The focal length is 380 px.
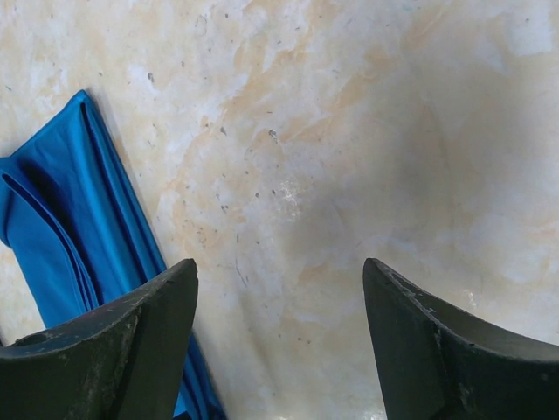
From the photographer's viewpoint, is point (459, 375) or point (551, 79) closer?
point (459, 375)

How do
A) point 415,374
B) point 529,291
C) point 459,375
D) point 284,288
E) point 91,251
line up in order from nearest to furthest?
1. point 459,375
2. point 415,374
3. point 529,291
4. point 284,288
5. point 91,251

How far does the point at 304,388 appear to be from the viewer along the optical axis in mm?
210

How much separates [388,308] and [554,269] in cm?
7.0

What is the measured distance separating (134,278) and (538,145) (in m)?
0.237

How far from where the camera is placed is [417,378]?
0.087 meters

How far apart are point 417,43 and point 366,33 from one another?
0.067ft

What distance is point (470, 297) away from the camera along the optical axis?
0.150 metres

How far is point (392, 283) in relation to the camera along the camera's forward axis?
0.111 metres

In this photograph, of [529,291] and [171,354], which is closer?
[171,354]

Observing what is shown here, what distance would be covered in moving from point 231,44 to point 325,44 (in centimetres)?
4.8

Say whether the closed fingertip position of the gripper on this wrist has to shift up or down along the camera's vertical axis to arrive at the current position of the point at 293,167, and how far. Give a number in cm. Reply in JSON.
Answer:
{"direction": "up", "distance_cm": 4.1}

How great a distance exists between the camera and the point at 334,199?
0.171m

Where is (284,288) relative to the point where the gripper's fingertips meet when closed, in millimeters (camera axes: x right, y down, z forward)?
(2, 20, 50)

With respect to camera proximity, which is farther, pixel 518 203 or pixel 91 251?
pixel 91 251

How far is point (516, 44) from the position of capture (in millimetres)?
122

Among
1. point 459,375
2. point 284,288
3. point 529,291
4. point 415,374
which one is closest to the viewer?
point 459,375

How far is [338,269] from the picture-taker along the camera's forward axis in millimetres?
179

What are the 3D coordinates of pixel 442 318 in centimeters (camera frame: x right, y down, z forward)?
(3.8, 2.5, 8.6)

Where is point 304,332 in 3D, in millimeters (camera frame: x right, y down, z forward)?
(13, 65, 200)

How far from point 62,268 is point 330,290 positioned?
229mm

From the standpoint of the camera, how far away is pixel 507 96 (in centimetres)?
12.7

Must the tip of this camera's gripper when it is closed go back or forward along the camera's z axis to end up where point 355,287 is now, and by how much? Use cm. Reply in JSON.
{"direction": "forward", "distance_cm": 2.8}

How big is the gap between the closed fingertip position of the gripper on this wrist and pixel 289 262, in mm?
45

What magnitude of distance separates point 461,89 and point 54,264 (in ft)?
1.023

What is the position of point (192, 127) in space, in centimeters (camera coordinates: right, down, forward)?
(-4.7, -4.4, 20.5)

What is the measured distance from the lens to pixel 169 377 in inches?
4.41
